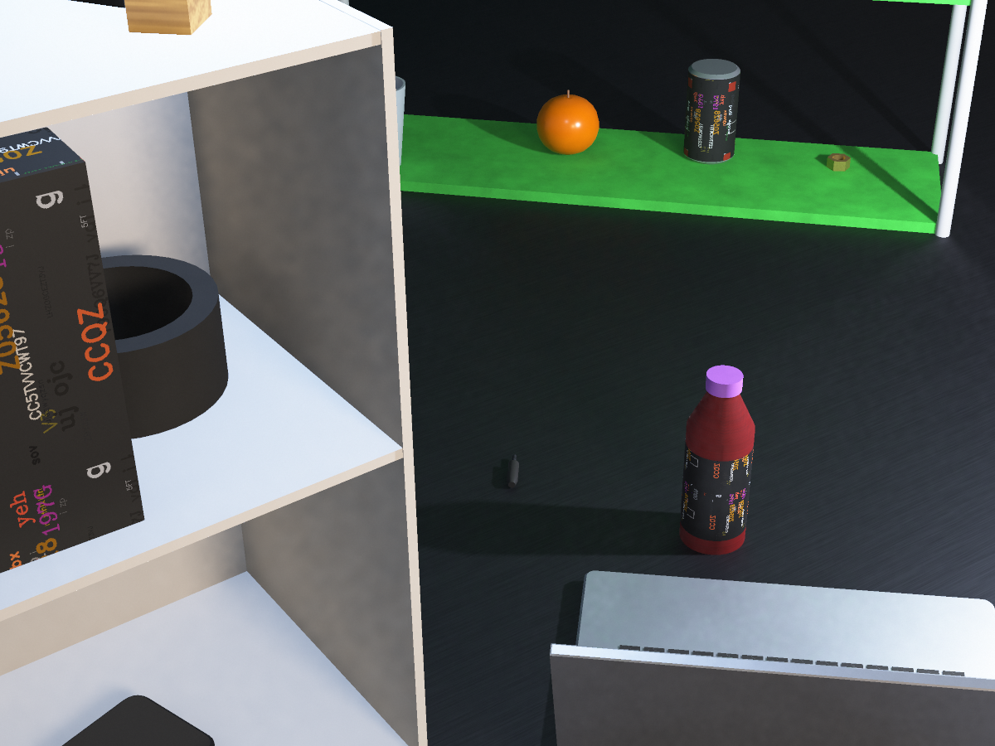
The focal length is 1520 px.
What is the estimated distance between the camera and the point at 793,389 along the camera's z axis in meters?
1.530

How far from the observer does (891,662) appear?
1172 millimetres

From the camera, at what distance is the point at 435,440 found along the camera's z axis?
146.0 centimetres

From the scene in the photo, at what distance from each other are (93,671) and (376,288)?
0.342 meters

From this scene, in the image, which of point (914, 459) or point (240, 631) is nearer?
point (240, 631)

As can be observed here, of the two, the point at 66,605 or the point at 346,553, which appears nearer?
the point at 346,553

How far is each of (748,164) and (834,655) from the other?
0.932 meters

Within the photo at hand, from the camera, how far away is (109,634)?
35.99 inches

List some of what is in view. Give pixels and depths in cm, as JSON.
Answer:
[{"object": "bottle", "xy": [717, 466], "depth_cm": 125.8}, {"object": "plug", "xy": [512, 472], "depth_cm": 139.7}]

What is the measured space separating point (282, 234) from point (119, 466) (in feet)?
0.522

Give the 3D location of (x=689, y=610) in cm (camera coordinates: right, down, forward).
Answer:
(15.5, 19.2, 122.7)

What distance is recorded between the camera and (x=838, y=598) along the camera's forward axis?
1237 millimetres

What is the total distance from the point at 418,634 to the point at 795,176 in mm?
1287

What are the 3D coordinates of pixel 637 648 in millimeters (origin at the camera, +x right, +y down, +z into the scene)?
(109, 216, 1187)

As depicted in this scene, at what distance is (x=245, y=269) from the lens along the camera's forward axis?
2.649ft

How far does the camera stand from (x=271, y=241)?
768 mm

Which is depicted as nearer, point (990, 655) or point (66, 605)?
point (66, 605)

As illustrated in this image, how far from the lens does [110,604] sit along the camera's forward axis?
91.0 cm
